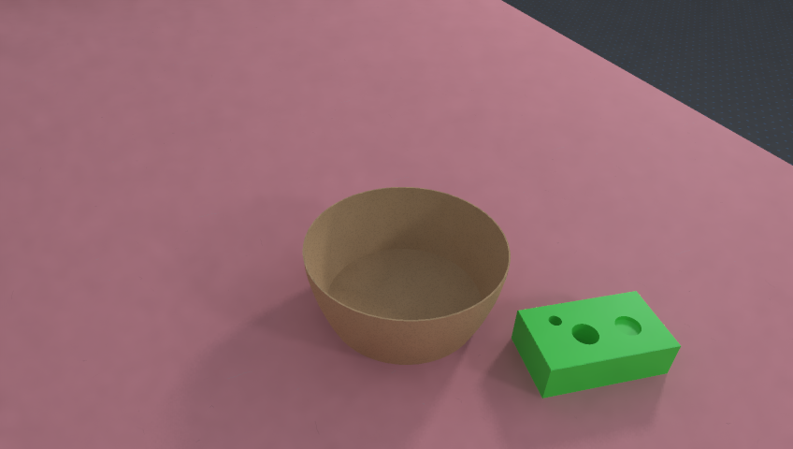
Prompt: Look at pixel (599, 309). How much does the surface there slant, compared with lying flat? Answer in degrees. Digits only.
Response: 0

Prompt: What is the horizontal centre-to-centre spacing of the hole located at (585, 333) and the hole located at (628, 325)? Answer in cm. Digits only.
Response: 4

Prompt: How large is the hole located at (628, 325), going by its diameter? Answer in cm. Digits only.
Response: 2

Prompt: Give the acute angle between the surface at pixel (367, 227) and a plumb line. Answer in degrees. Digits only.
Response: 15

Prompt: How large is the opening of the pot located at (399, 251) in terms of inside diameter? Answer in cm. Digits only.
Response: 16

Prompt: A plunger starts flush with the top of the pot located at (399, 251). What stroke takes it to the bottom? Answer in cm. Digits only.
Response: 6

